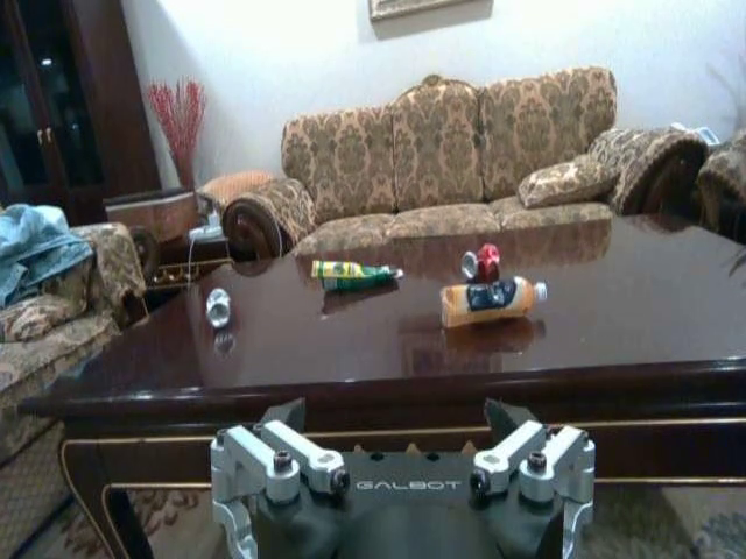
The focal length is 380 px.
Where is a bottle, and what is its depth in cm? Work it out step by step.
Location: (508, 297)
Edges: (442, 307), (547, 292)
Size in the image = √((547 − 442)² + (307 − 292)²) = 106 px
Actual size ≈ 22.0 cm
Distance from the camera = focal length × actual size ÷ size in the image = 380 × 22.0 ÷ 106 = 78.9 cm
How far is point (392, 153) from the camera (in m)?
2.38
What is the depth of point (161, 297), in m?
2.22
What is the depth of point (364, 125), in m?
2.39
